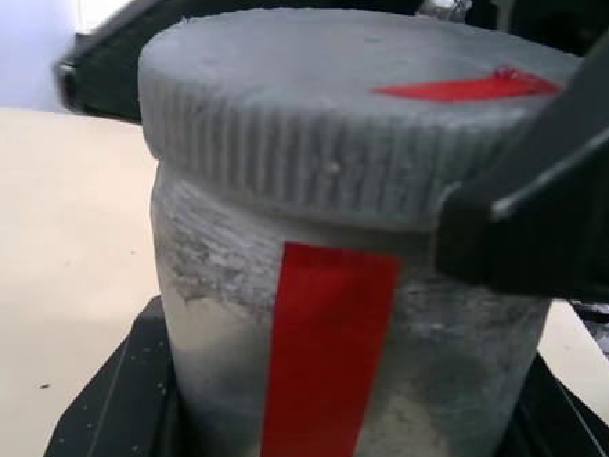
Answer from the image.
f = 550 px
The real-world distance between pixel <157, 236> and the jar located at <317, 391> is approximately 2.4 cm.
The real-world distance between pixel <449, 14> and pixel <314, 410> is approximately 7.2 cm.
The real-world distance between pixel <122, 60> and pixel <469, 308> is approximately 5.7 cm.
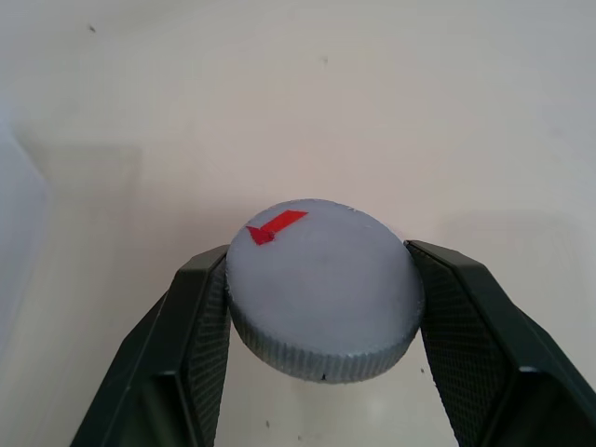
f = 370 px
The real-world distance between the grey lid located at <325, 287> and pixel <201, 189> is approximately 9.9 cm.
The real-world distance between pixel <463, 430> and pixel <471, 411> is approximately 0.6 cm.
The real-world distance between pixel <300, 226> and pixel <212, 422> is approximately 4.8 cm.
